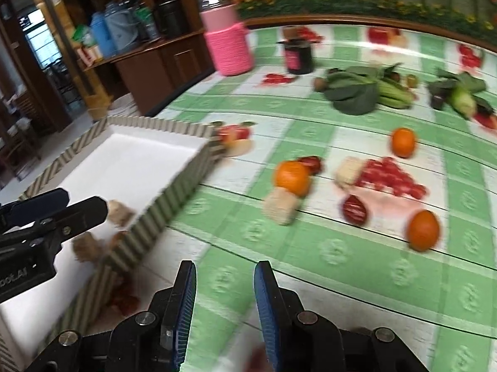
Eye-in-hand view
A grasp on the orange @ [292, 176] requires a jaw opening of about 33 millimetres.
Of the orange @ [292, 176] and the pink knitted jar @ [229, 47], the camera is closer to the orange.
Going straight from the orange @ [292, 176] to the pink knitted jar @ [229, 47] covers 355 millimetres.
